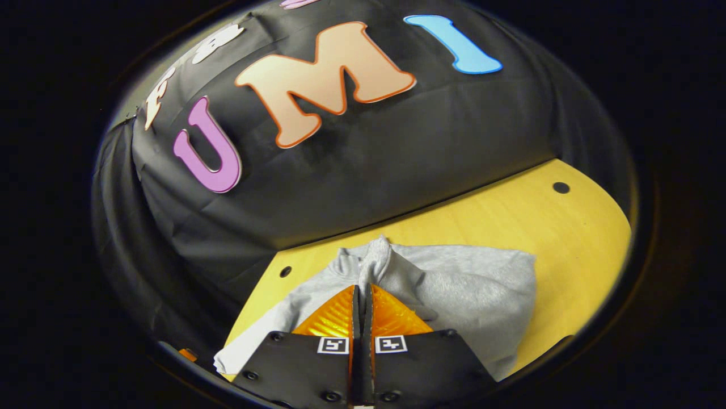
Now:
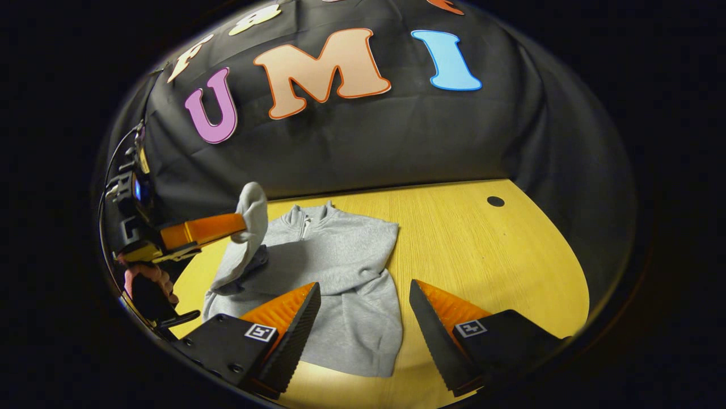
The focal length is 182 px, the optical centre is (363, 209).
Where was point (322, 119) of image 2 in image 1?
[345, 136]
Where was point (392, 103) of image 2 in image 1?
[422, 100]
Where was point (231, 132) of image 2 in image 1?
[237, 175]
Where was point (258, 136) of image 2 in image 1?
[272, 174]
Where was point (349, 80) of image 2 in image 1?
[363, 80]
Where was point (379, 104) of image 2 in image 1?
[407, 105]
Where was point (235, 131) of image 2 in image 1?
[242, 173]
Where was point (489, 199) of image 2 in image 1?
[554, 186]
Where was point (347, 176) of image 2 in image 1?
[396, 199]
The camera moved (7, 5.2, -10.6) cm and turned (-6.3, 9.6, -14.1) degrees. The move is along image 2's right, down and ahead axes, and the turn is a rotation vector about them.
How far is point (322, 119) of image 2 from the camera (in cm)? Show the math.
In image 1: (345, 136)
Lens distortion: too large to triangulate
Depth ~ 46.8 cm
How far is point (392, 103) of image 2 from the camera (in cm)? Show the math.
In image 1: (422, 100)
Lens distortion: too large to triangulate
Depth ~ 43.9 cm
